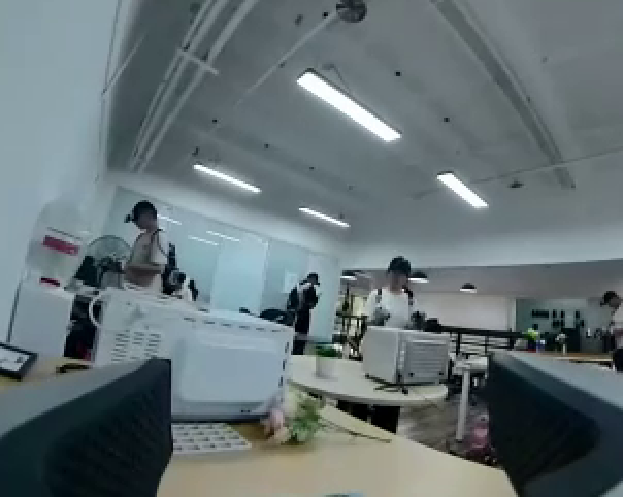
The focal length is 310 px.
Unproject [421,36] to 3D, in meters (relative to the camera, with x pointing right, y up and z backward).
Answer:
(1.058, 2.063, -2.488)

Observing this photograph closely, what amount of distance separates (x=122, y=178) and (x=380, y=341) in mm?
5293

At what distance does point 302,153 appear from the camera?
546.7cm

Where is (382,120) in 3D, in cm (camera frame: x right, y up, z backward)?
(67.6, 122.5, -276.3)

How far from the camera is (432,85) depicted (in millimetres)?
3129

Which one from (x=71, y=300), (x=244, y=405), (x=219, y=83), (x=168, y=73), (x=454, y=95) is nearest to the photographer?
(x=244, y=405)

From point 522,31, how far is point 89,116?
354.6cm

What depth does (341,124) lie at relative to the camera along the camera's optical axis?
4.322 meters

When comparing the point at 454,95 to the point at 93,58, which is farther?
the point at 454,95

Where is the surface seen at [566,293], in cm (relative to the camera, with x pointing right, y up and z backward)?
(435.3, -91.0, -440.9)

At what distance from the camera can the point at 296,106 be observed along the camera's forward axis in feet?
13.449

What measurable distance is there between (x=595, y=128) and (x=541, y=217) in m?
1.898

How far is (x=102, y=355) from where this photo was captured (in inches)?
22.12

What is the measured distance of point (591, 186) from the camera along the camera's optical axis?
3792mm

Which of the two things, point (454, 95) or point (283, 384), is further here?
point (454, 95)

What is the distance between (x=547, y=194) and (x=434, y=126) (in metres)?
2.476

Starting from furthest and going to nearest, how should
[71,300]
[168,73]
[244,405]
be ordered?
[168,73] → [71,300] → [244,405]

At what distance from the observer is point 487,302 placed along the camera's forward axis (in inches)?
199.29

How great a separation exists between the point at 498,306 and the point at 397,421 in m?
4.425

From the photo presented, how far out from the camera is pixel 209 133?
5.256 metres

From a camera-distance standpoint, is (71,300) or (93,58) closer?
(93,58)

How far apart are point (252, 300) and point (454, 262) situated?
3.797m

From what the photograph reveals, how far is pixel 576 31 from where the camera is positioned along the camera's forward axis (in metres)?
1.751
